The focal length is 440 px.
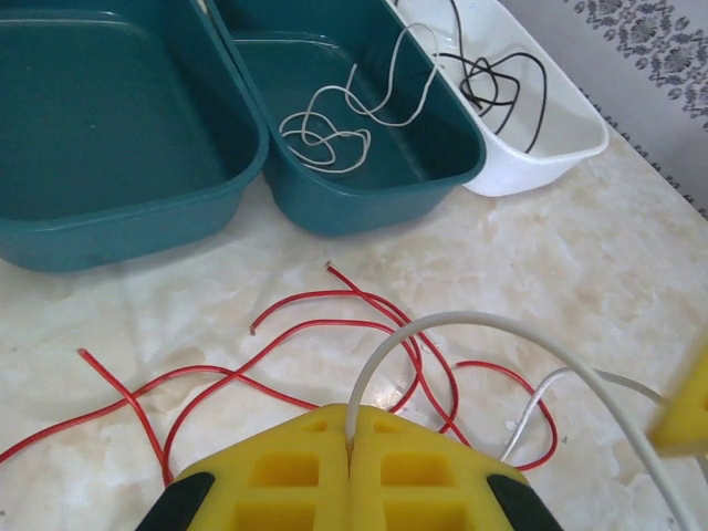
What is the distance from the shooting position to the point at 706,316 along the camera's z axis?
0.414m

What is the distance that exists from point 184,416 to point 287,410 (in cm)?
5.5

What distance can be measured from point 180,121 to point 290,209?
0.367ft

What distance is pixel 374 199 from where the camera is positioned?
26.0 cm

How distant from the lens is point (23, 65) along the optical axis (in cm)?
29.7

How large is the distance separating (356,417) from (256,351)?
0.182 meters

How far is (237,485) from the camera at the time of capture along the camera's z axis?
0.062 metres

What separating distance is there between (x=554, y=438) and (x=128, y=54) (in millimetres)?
418

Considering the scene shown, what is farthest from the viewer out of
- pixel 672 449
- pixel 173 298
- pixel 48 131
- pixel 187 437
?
pixel 48 131

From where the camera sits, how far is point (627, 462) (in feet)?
0.984

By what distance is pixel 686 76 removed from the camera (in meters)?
0.544

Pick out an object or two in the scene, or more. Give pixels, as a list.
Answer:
- white cable [342,133]
- black cable [499,83]

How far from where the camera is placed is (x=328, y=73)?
403 millimetres

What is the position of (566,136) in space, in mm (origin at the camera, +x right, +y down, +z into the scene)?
(218, -131, 427)

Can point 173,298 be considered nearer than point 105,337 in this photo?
No

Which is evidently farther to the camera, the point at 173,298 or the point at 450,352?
the point at 450,352

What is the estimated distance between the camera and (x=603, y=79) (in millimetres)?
615

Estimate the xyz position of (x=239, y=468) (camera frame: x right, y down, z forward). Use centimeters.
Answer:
(-1.6, 3.0, 6.6)
